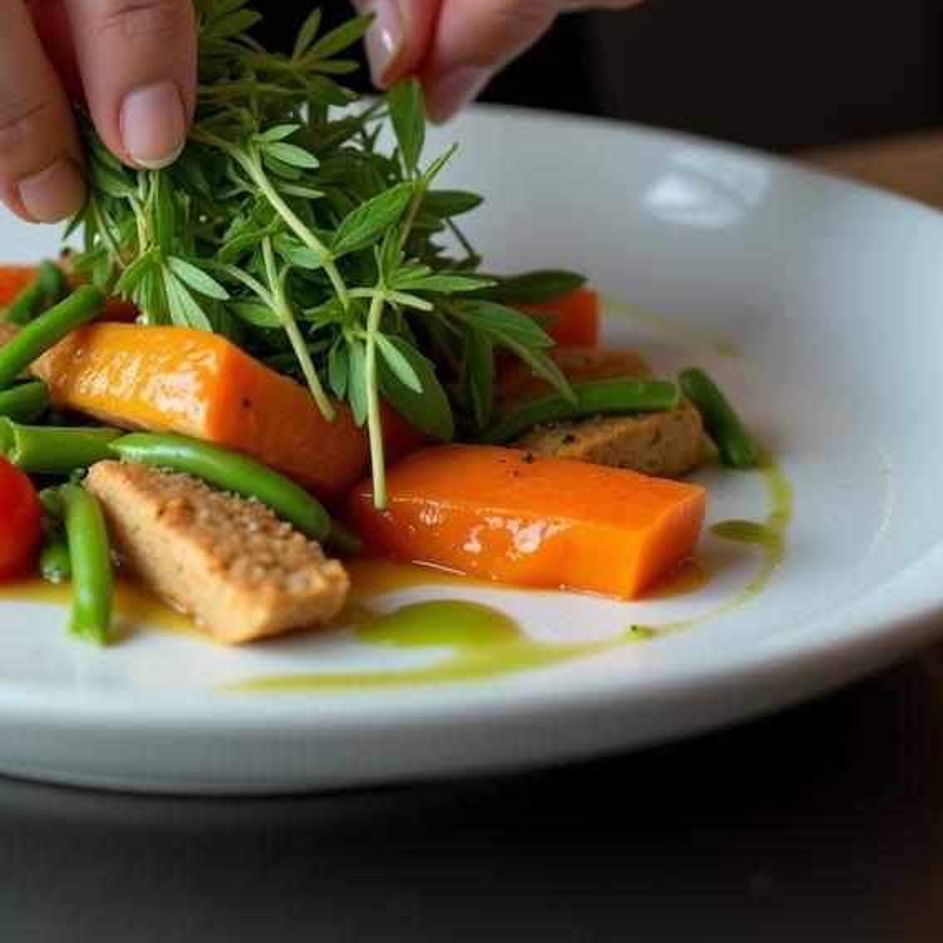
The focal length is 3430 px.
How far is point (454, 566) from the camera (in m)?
0.569
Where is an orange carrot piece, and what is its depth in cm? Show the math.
Location: (212, 399)
Endpoints: (45, 353), (403, 451)
Span in the image = sqrt((403 - 45)^2 + (451 - 353)^2) = 371 px
Physical span ≈ 6.4 cm
Distance from the camera = focal length * physical span / span in the image = 3430 * 6.4 / 371 = 59.2 cm
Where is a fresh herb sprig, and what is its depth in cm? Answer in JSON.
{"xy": [311, 223], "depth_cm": 61.3}
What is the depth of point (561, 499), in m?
0.567
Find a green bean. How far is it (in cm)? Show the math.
Location: (227, 474)
Endpoints: (120, 436), (330, 516)
Span in the image = sqrt((330 - 120)^2 + (516 - 436)^2) = 225 px
Physical span ≈ 3.8 cm
Distance from the camera = focal length * physical span / span in the image = 3430 * 3.8 / 225 = 57.9 cm
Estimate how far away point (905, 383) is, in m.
0.634
